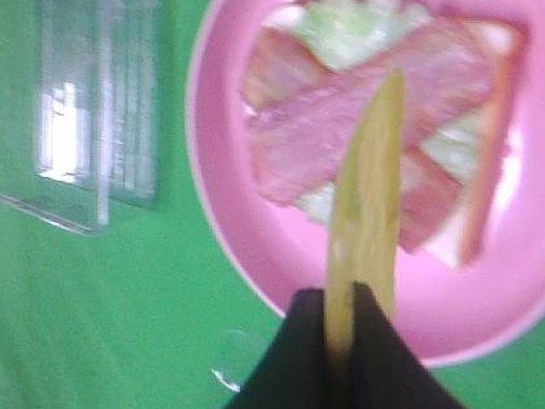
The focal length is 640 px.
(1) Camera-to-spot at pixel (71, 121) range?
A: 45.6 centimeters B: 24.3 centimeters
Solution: A
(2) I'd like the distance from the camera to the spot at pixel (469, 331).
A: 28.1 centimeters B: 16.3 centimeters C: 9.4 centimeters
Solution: A
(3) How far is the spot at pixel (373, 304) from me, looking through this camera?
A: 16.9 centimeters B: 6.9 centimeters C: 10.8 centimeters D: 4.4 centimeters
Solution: C
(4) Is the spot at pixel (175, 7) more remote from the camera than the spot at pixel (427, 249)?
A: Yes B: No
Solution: A
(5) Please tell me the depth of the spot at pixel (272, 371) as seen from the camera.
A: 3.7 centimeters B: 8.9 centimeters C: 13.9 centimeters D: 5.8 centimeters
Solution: B
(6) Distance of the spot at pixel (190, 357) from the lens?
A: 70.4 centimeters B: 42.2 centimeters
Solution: B
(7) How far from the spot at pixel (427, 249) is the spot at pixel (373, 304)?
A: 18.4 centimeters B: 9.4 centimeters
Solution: A
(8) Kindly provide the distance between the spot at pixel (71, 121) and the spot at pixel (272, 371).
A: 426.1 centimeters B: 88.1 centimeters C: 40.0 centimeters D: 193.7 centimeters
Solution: C
